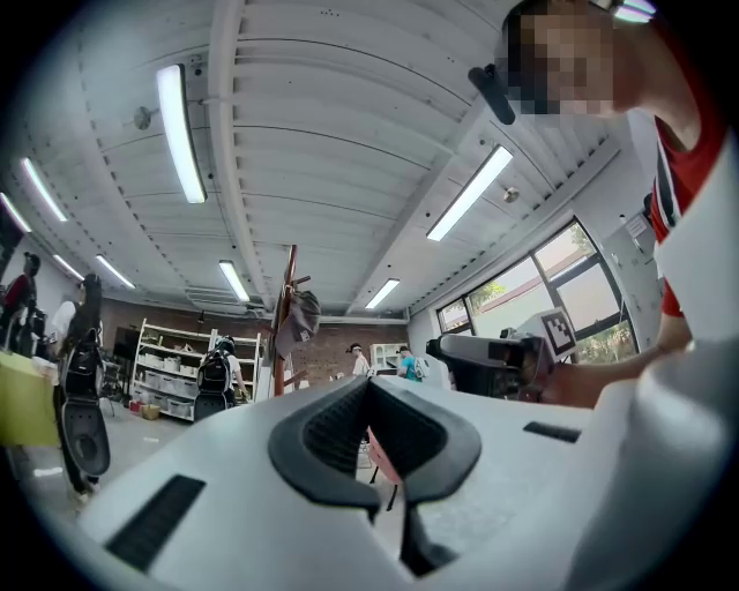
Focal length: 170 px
At what distance from the camera does the spot at pixel (x=218, y=281) appear? Use metres. No need to be exact. Approximately 2.9 metres
The spot at pixel (x=512, y=275) and the spot at pixel (x=229, y=256): which one is nearer to the camera? The spot at pixel (x=229, y=256)
At what distance from the camera does the spot at pixel (x=469, y=259) appear? Use metres. No need to be exact. Approximately 3.1 metres
Which is nearer to us in this shot, the spot at pixel (x=388, y=285) or the spot at pixel (x=344, y=299)? The spot at pixel (x=388, y=285)
How far does the camera sit from the spot at pixel (x=491, y=249)? Use metres. No need to be exact. Approximately 2.8 metres
